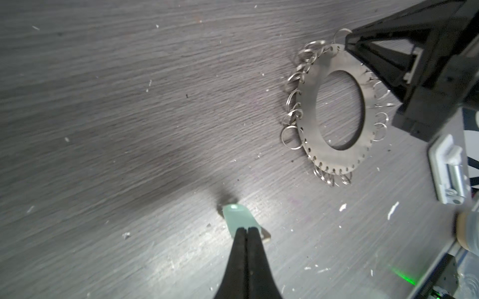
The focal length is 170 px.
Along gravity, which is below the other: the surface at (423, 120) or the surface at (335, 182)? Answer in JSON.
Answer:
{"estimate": "surface at (335, 182)"}
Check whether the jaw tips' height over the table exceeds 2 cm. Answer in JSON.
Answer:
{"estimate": true}
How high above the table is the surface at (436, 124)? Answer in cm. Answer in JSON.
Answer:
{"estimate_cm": 8.6}
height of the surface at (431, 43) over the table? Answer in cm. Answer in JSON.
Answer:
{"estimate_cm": 8.7}
